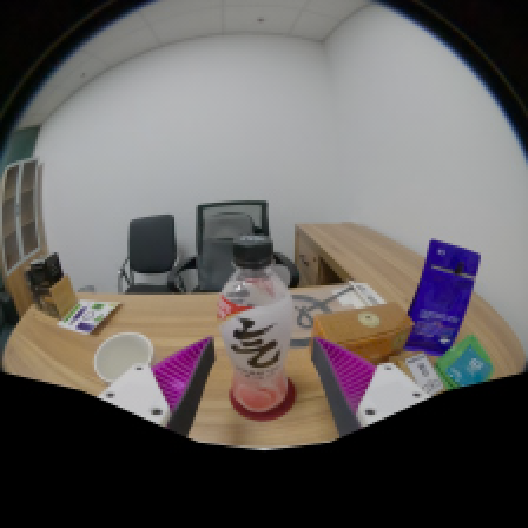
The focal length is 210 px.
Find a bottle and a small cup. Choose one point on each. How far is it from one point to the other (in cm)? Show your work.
Bottle: pixel (255, 307), depth: about 14.7 cm
Small cup: pixel (114, 357), depth: about 20.0 cm
Offset in the image plane: about 22.0 cm
Depth offset = 20.0 - 14.7 = 5.3 cm
Straight-line distance = sqrt(offset in the image plane^2 + depth offset^2) = sqrt(22.0^2 + 5.3^2) = 22.6 cm
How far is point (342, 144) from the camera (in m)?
1.305
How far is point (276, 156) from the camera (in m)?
1.371
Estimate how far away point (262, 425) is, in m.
0.191
